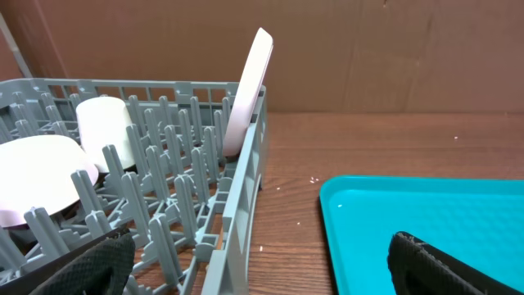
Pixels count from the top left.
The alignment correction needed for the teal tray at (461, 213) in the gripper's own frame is 25.3cm right and 15.1cm down.
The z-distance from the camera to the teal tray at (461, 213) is 33.6cm.
